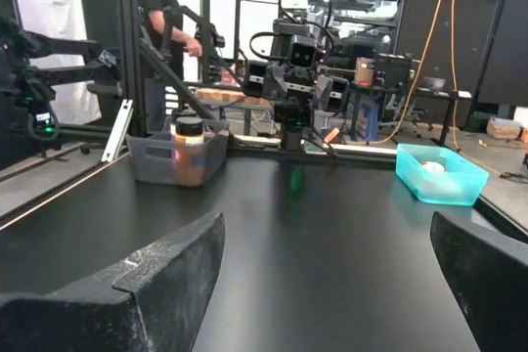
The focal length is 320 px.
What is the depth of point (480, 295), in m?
0.087
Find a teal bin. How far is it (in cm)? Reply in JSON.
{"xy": [451, 187], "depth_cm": 58.0}
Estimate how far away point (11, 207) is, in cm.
43.3
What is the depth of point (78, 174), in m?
0.554
